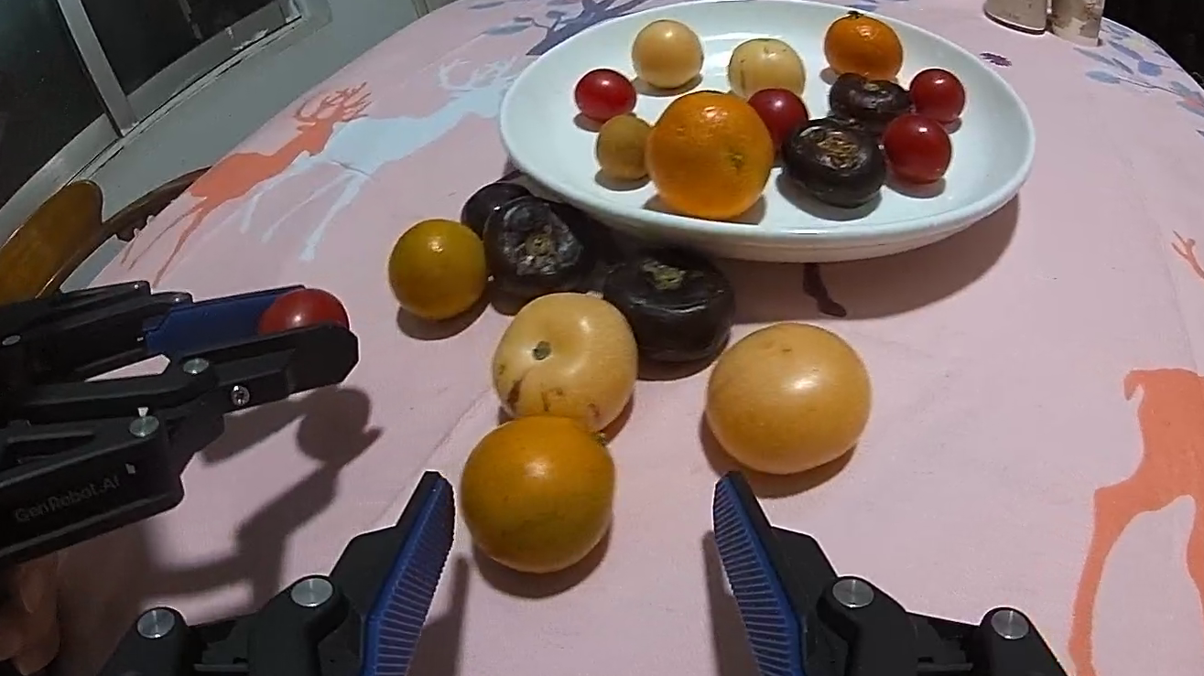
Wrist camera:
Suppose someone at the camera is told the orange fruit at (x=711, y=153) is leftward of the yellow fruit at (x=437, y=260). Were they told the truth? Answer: No
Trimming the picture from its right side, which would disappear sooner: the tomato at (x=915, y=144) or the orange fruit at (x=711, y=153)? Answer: The tomato
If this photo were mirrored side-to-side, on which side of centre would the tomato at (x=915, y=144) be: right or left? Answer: Left
